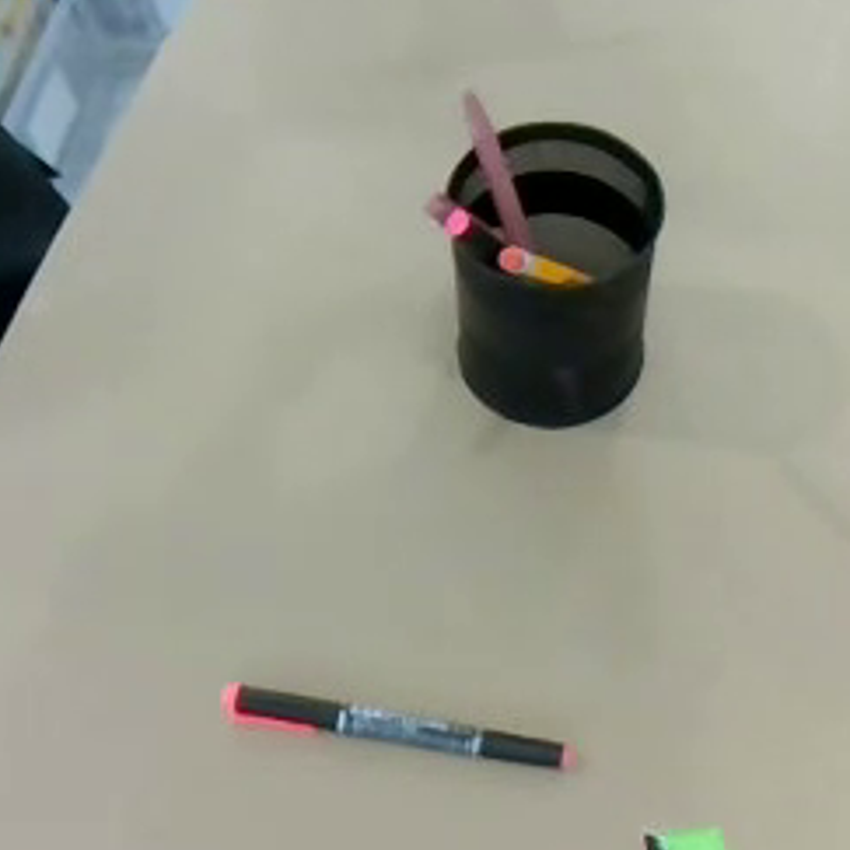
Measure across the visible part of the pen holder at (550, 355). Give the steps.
Actual size ≈ 12.5 cm
Edges: (530, 425), (572, 127)
Size in the image = sqrt((572 - 530)^2 + (425 - 127)^2) = 301 px
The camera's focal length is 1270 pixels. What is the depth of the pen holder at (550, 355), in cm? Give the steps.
Distance = focal length * actual size / size in the image = 1270 * 12.5 / 301 = 52.7 cm
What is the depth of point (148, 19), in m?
1.948
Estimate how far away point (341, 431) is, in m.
0.546
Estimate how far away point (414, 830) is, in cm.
46.7
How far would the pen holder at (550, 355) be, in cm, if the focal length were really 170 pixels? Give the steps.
Distance = focal length * actual size / size in the image = 170 * 12.5 / 301 = 7.1 cm
